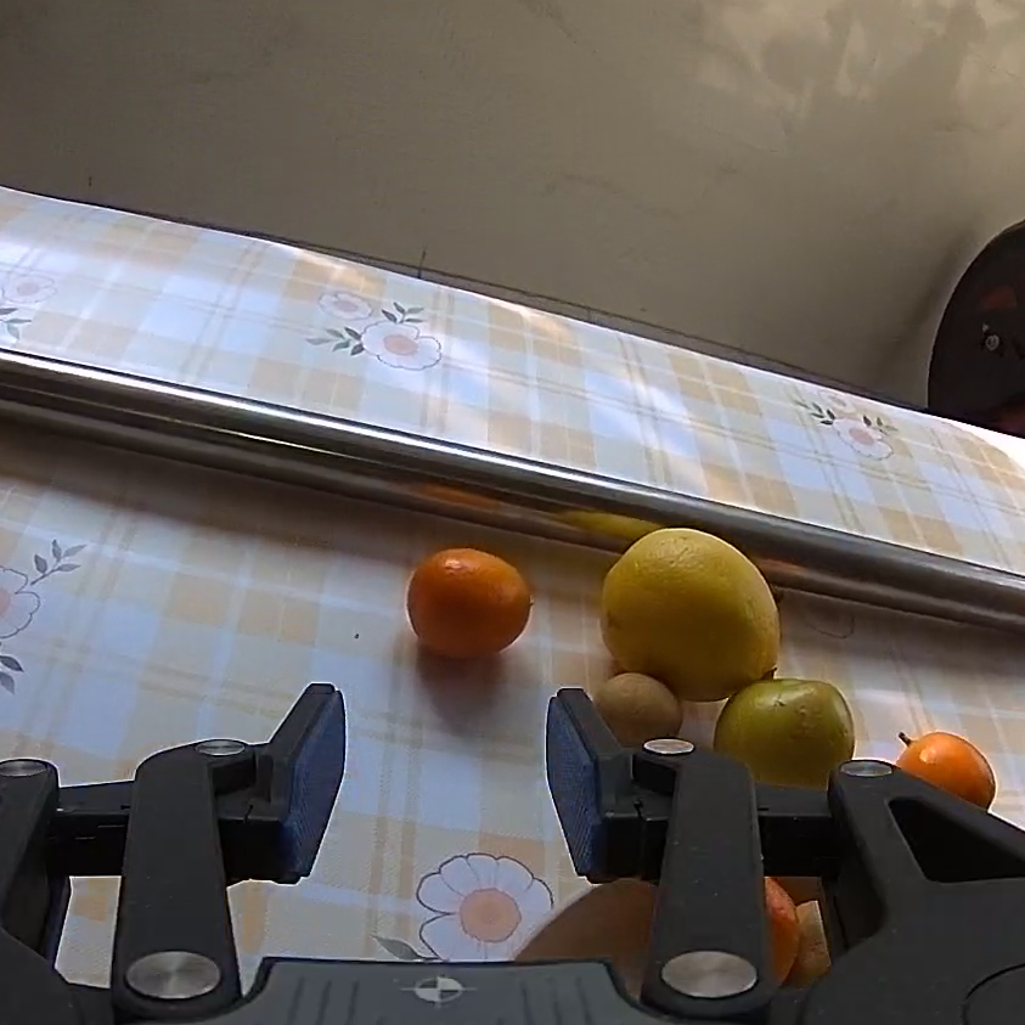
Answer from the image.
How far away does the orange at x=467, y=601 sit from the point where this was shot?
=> Estimated at 281 mm.
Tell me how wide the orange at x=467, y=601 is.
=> Something like 40 mm.
